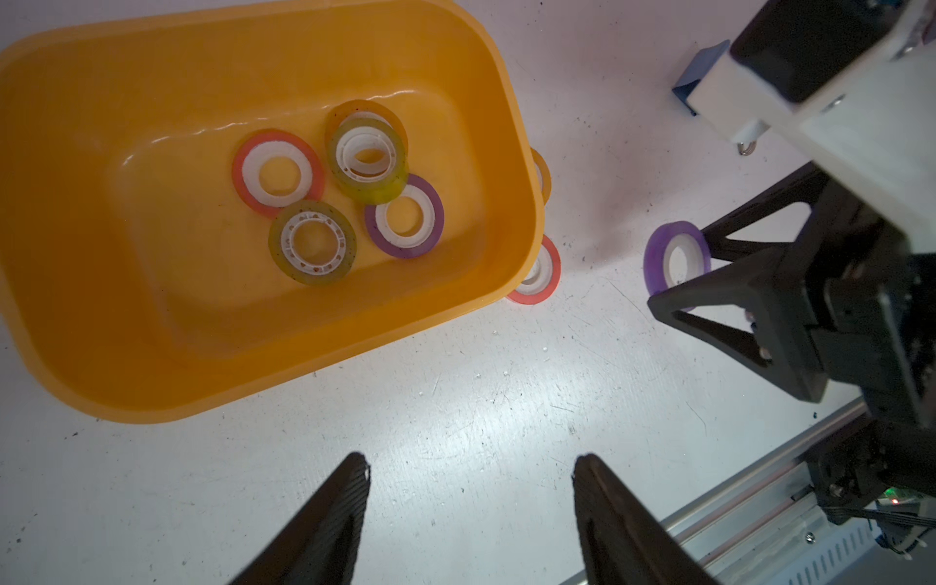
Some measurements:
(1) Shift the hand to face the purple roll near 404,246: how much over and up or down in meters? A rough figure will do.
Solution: Left by 0.04 m and up by 0.01 m
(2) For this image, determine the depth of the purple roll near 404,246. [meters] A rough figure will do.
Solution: 0.23 m
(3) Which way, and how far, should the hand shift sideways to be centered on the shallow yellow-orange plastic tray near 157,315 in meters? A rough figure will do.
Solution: Left by 0.19 m
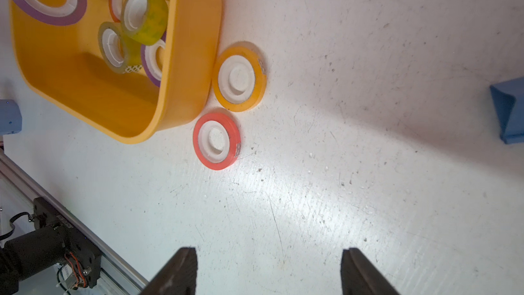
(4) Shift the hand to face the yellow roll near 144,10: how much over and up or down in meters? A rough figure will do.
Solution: Left by 0.13 m and up by 0.10 m
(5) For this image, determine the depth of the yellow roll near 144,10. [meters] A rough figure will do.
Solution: 0.21 m
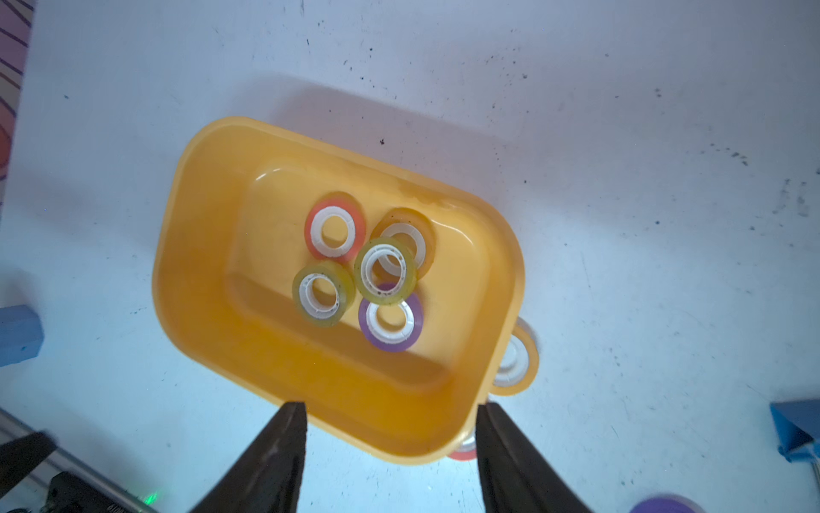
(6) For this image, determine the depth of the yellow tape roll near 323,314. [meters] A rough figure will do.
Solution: 0.24 m
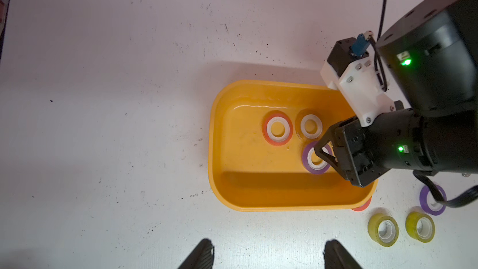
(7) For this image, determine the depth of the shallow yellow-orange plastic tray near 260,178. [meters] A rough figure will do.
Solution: 0.32 m
